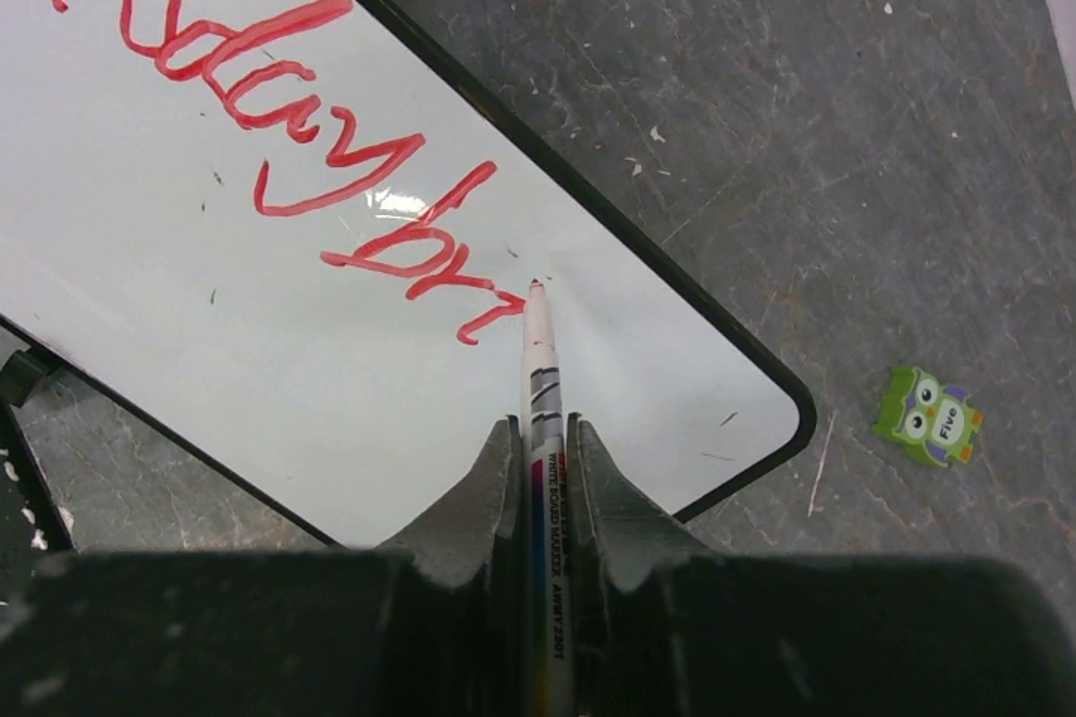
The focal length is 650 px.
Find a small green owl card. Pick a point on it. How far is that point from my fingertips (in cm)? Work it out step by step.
Where the fingertips would meet: pixel (548, 433), depth ~ 15.0 cm
Small green owl card: pixel (930, 421), depth ~ 41.9 cm
Forward = object depth - fingertip depth = 41.9 - 15.0 = 26.9 cm
Right of the fingertips ~ 24.6 cm
Down from the fingertips ~ 2.3 cm
Total distance = sqrt(forward**2 + right**2 + down**2) = sqrt(26.9**2 + 24.6**2 + 2.3**2) = 36.5 cm
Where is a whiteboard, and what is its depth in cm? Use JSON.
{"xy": [147, 209], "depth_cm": 22.2}
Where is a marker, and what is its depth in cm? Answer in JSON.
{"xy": [538, 365], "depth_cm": 15.2}
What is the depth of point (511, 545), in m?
0.07
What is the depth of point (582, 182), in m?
0.19
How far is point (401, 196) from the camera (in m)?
0.20
